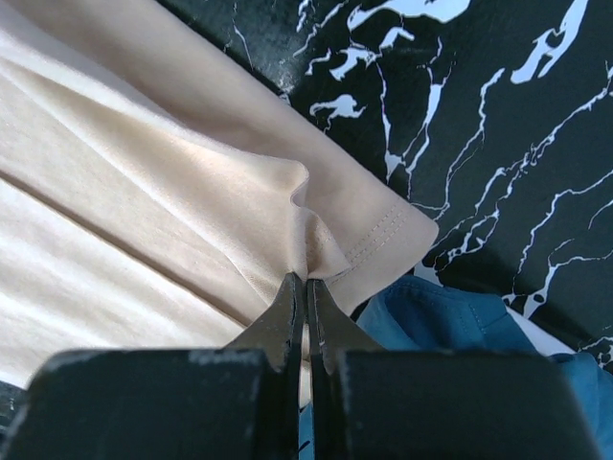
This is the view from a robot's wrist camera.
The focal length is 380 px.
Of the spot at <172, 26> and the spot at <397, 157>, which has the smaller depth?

spot at <172, 26>

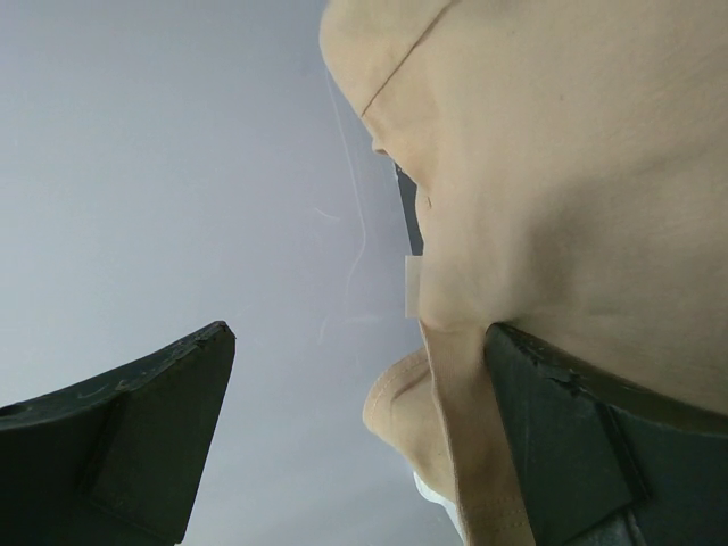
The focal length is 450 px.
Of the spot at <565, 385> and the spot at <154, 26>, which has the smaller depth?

spot at <565, 385>

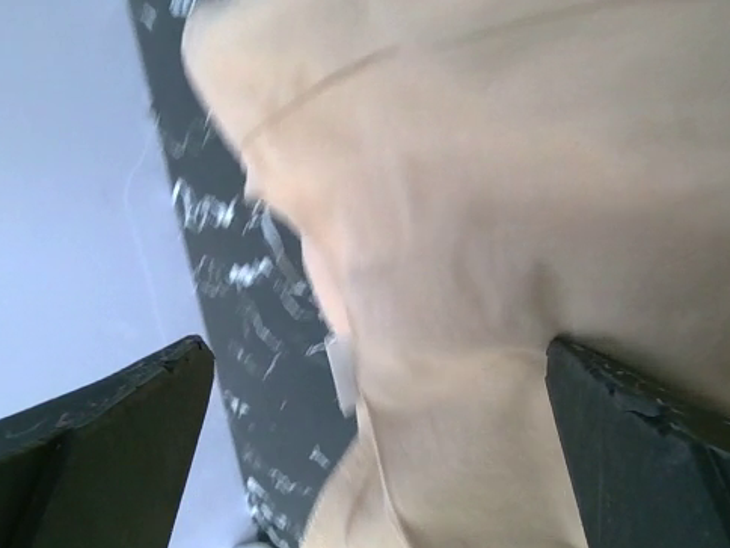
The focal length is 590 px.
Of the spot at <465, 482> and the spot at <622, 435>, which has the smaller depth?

spot at <622, 435>

